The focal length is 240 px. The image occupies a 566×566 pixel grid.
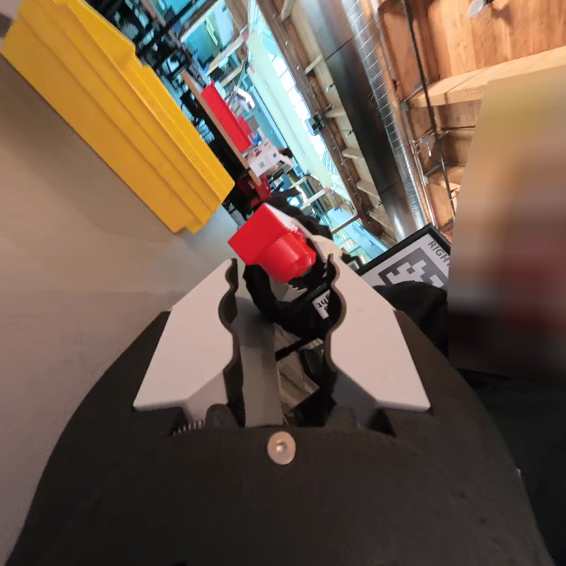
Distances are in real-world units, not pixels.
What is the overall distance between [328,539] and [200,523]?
0.070 ft

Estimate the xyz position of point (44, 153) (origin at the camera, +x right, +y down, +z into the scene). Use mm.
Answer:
(-249, -135, 248)

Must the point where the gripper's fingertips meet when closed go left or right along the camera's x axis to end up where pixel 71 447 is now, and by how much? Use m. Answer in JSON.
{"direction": "left", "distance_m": 0.047}

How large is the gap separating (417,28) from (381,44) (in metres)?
0.594

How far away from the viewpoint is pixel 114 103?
29.5cm

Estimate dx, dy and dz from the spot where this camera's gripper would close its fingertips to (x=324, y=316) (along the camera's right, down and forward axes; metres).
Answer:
(0.056, 0.062, 0.174)

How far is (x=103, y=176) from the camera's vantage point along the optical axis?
1.024ft

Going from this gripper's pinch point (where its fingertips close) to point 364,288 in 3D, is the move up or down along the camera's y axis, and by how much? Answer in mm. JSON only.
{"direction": "down", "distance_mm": 18}

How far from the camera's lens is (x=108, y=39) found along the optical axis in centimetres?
36.5

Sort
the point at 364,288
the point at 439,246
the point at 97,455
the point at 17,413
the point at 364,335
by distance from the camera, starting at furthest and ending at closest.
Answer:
the point at 439,246 > the point at 17,413 > the point at 364,288 > the point at 364,335 > the point at 97,455

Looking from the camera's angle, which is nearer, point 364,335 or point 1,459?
point 364,335

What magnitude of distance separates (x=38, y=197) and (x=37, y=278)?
9.0 centimetres

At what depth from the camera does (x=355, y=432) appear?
0.052 m

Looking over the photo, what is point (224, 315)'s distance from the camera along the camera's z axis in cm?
9.4

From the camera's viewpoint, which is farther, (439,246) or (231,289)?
(439,246)

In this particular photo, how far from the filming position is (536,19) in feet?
6.720

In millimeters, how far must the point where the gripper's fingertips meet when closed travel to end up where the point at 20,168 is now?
261

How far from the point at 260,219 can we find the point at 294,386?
2197mm

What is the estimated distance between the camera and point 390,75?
3.155 meters

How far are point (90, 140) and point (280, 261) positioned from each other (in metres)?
0.360

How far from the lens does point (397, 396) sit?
63 millimetres

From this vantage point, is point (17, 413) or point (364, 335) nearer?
point (364, 335)

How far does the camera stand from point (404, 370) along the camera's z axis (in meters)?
0.069

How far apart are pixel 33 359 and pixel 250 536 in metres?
0.189

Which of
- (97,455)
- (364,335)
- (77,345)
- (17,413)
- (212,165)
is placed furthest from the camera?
(212,165)

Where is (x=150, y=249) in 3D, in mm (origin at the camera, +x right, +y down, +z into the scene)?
(-175, -44, 315)

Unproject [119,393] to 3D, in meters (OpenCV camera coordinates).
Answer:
(-0.044, 0.030, 0.063)
